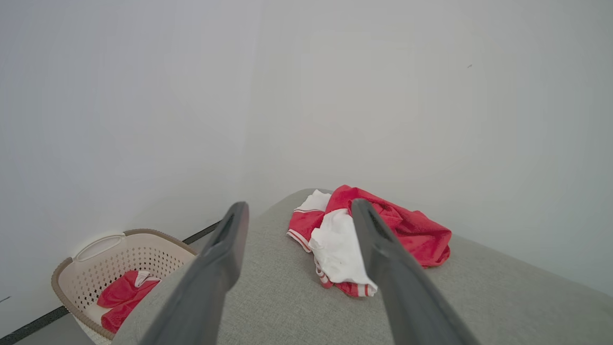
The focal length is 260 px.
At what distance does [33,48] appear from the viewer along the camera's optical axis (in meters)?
0.363

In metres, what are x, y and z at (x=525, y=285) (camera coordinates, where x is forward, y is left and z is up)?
(0.372, -0.319, -0.164)

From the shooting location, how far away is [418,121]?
0.642 meters

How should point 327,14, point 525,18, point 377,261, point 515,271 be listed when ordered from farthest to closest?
point 327,14
point 525,18
point 515,271
point 377,261

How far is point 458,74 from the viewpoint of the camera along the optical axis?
1.910 feet

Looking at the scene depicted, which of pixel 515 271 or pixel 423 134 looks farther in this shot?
pixel 423 134

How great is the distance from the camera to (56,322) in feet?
1.722

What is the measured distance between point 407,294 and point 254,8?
82.6 centimetres

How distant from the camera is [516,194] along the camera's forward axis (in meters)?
0.614

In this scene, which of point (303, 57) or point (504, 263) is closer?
point (504, 263)

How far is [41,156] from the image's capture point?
0.418 meters

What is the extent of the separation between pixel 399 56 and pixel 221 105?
1.600 feet

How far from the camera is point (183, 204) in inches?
29.22

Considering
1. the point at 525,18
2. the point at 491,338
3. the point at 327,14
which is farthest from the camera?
the point at 327,14

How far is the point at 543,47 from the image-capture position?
0.515 m

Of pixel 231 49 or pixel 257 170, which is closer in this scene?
pixel 231 49

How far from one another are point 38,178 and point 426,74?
805mm

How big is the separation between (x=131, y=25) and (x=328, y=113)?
0.477m

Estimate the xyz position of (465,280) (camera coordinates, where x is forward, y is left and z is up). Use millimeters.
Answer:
(367, -225, -152)

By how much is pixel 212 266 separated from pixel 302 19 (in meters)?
0.729

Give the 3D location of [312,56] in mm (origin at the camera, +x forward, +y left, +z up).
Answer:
(686, -16, 307)

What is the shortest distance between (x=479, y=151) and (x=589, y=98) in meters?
0.226

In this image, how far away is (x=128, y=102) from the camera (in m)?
0.514
